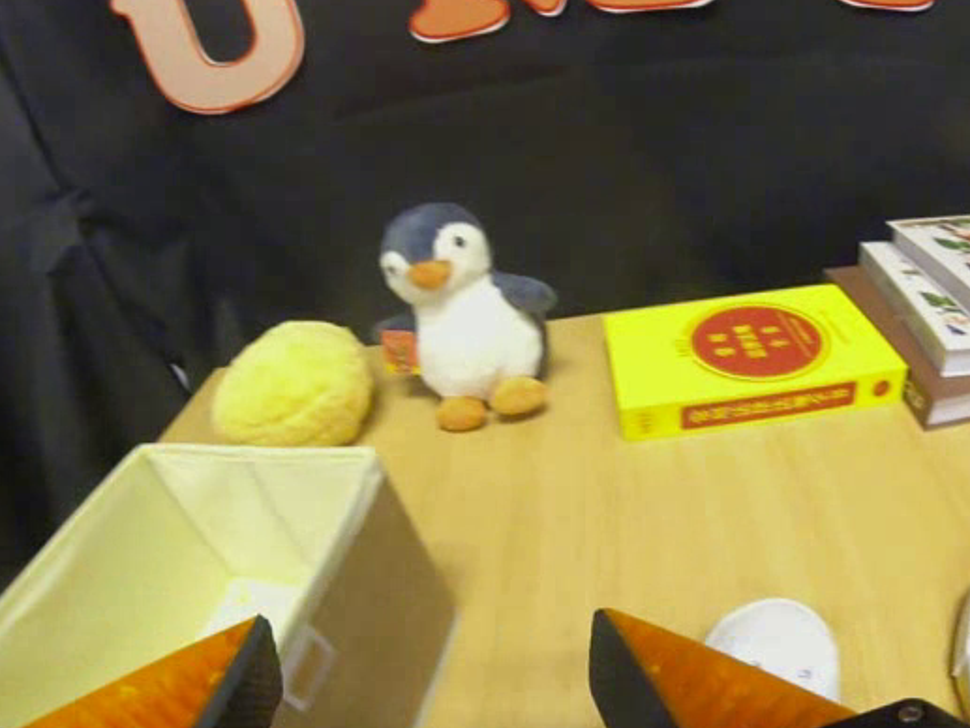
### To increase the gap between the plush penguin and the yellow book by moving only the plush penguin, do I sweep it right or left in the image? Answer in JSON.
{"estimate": "left"}

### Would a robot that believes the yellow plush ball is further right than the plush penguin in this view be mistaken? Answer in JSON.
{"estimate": "yes"}

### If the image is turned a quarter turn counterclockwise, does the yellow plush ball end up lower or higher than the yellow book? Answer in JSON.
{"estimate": "lower"}

